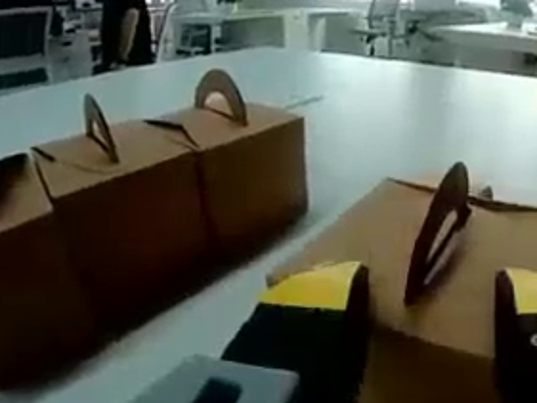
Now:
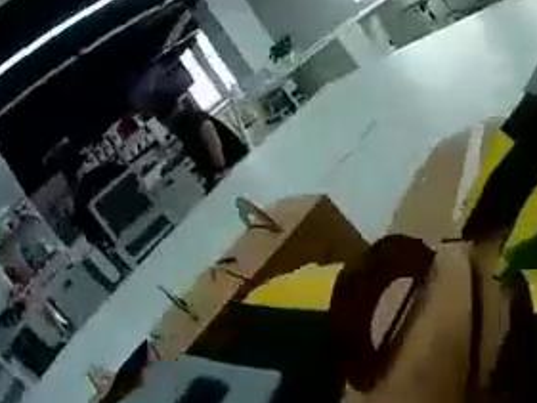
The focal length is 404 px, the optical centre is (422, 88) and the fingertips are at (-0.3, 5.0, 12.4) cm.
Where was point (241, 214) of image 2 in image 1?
[199, 91]
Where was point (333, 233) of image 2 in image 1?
[282, 156]
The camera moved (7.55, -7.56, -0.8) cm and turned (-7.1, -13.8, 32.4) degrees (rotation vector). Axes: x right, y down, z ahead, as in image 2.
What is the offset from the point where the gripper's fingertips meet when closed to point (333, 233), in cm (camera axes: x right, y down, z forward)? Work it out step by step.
In image 1: (282, 156)
Lens distortion: large, but it has little effect on this depth
Without the rotation = (282, 156) rotated by (7.1, 13.8, -32.4) degrees = (422, 140)
Shift in y = 140 - 233 = -93 px
Pixels from centre = 140 - 88 = 52 px
Depth = (focal length * move down - pixels from centre * move ahead) / shift = (404 * (-7.56) - 52 * (-0.8)) / (-93) = (-3054.24 - (-41.6)) / (-93) = -3012.64 / (-93) = 32.4 cm
Right of the camera ≈ -7.6 cm
Down from the camera ≈ 12.5 cm
Offset = (right, down, depth) - fingertips = (-7.6, 12.5, 32.4) - (-0.3, 5.0, 12.4) = (-7.3, 7.5, 20.0) cm
Would closing now pinch that exact spot? no
